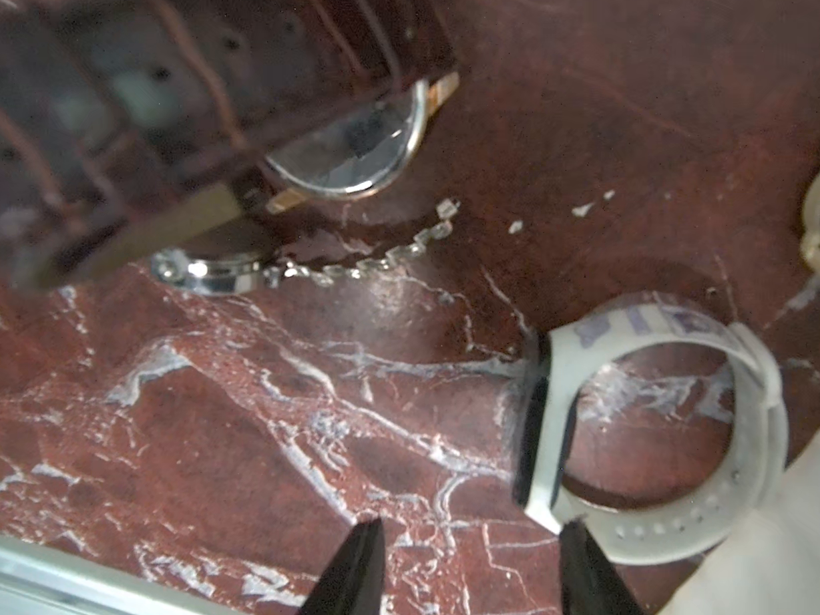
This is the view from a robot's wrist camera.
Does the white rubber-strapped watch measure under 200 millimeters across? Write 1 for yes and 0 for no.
1
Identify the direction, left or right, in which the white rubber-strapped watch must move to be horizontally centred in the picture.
Left.
